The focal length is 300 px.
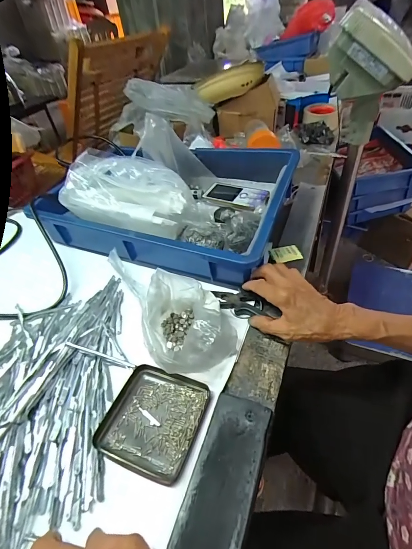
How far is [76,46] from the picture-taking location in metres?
1.02

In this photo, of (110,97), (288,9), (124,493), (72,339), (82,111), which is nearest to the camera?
(124,493)

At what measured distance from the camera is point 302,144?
2.672 ft

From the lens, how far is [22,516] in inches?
10.61

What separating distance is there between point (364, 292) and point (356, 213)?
31.9 centimetres

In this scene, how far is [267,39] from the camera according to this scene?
182.3cm

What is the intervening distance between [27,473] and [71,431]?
48 millimetres

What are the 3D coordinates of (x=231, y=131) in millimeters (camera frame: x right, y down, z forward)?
(79, -436, 906)

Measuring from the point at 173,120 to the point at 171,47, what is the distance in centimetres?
105.6

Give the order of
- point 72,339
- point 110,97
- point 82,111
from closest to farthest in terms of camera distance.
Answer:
1. point 72,339
2. point 82,111
3. point 110,97

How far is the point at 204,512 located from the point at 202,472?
28mm

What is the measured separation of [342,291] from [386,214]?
437 millimetres

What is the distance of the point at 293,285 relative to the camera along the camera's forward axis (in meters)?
0.36

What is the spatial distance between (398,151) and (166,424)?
4.970 ft

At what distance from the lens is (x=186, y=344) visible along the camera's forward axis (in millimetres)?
358

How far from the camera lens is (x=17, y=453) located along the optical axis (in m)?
0.30

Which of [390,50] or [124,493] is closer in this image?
[124,493]

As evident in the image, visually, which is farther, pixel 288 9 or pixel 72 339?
pixel 288 9

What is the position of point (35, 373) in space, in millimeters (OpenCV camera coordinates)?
(-201, 117, 356)

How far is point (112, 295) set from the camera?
1.518 feet

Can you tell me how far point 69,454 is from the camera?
29.8 cm

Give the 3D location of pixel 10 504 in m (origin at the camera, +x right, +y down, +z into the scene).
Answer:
(-0.176, 0.208, 0.274)
